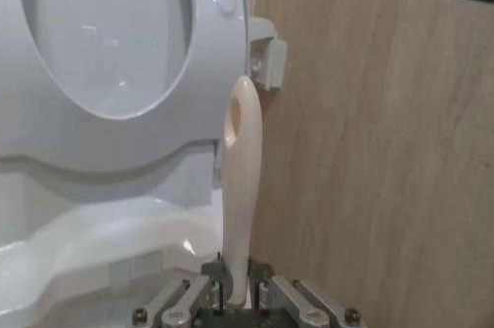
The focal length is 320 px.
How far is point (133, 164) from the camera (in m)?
0.439
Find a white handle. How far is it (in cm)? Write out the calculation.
Position in the image: (244, 120)
Endpoints: (223, 190), (257, 192)
Size in pixels = √((257 - 223)² + (192 - 190)²) = 34 px
Real size ≈ 2.1 cm
Distance from the camera = focal length × real size / size in pixels = 320 × 2.1 / 34 = 19.8 cm
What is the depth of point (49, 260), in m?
0.402
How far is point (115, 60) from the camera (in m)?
0.461
